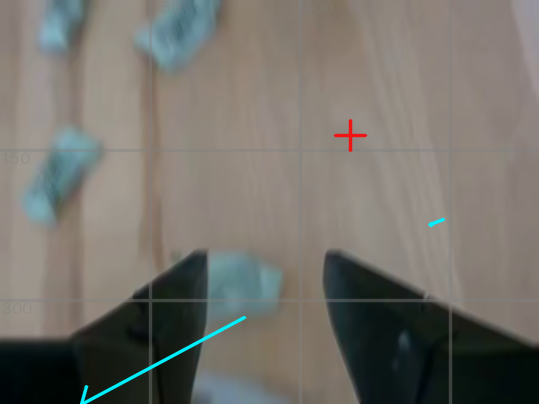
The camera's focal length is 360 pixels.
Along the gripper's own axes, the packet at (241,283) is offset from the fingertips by 0.5 cm to the left, 4.5 cm down and 5.9 cm forward.
